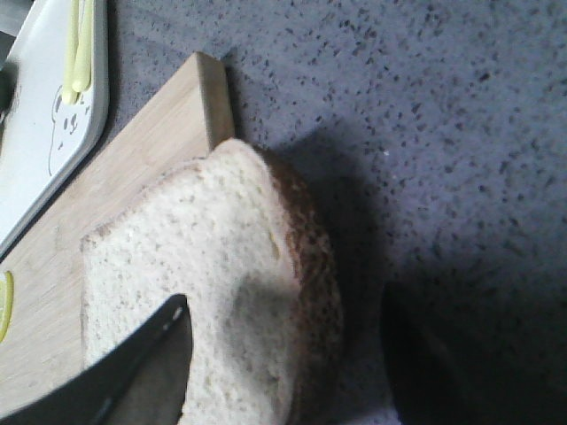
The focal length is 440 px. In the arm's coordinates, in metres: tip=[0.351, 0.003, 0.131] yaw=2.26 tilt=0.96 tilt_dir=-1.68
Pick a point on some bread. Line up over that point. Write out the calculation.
Bread: pixel (212, 292)
Going straight down, the gripper lands at: (292, 322)
Gap right in the image: about -0.031 m
Gap up in the image: about 0.009 m
Image right, in the arm's axes = (cos(yaw), sin(yaw)) = (cos(2.26), sin(2.26)) = (-0.636, 0.772)
Image up, in the arm's axes = (-sin(yaw), cos(yaw)) = (-0.772, -0.636)
Move = gap right * image right + gap up * image up = -0.031 * (-0.636, 0.772) + 0.009 * (-0.772, -0.636) = (0.013, -0.030) m
Target = tip + move = (0.351, 0.003) + (0.013, -0.030) = (0.364, -0.027) m
Length of the move = sqrt(0.013^2 + (-0.030)^2) = 0.033 m
Lined up to begin with (within 0.02 m)? 0.033 >= 0.02, so no
